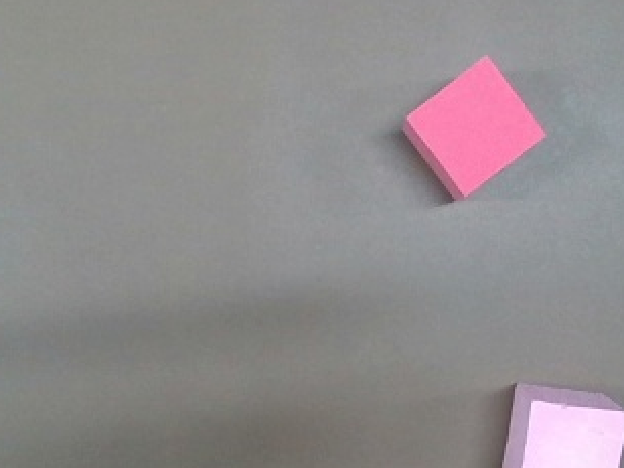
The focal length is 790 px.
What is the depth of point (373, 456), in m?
0.54
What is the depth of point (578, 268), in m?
0.52
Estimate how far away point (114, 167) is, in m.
0.53
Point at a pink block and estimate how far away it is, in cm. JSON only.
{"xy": [475, 126], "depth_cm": 45.9}
